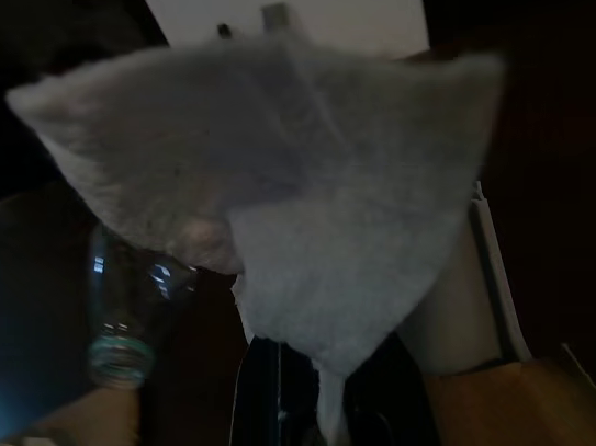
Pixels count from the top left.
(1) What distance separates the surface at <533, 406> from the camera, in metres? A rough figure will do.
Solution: About 0.10 metres.
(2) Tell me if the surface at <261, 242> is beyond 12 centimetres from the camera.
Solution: No.
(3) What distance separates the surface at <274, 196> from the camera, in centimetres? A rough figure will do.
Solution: About 7 centimetres.
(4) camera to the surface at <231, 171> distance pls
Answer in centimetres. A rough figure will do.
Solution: About 7 centimetres.
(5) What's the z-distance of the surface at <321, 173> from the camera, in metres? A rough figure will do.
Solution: About 0.06 metres.
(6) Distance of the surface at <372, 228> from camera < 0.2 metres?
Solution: Yes.
